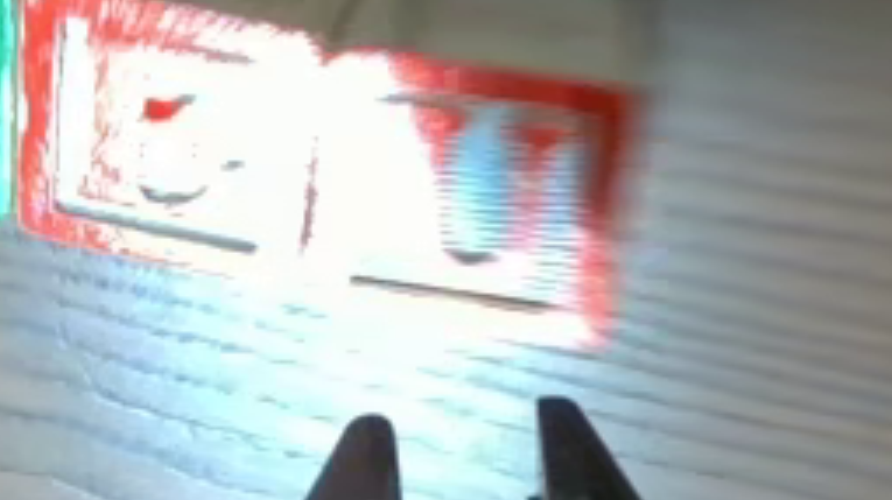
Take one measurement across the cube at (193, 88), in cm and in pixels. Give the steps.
Physical size ≈ 3.0 cm
Edges: (24, 54), (316, 113)
Apparent size = √((316 - 24)² + (113 - 54)²) = 298 px
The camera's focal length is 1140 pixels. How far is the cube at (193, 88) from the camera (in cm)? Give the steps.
Distance = focal length × physical size / apparent size = 1140 × 3.0 / 298 = 11.5 cm
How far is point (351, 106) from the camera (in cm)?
10.9
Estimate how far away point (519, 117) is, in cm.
10.8
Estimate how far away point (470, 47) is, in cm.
11.2
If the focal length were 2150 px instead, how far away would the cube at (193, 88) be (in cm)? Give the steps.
Distance = focal length × physical size / apparent size = 2150 × 3.0 / 298 = 21.6 cm
